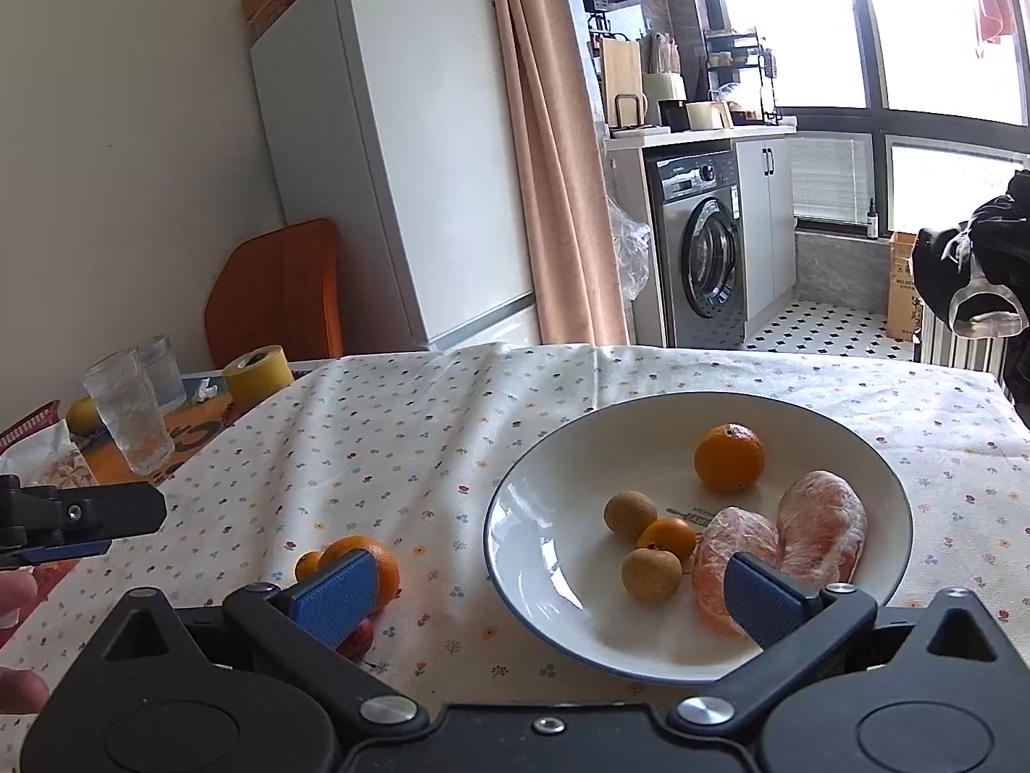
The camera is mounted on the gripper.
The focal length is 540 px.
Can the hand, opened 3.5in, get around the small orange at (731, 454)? yes
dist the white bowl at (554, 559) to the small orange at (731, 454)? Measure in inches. 4.3in
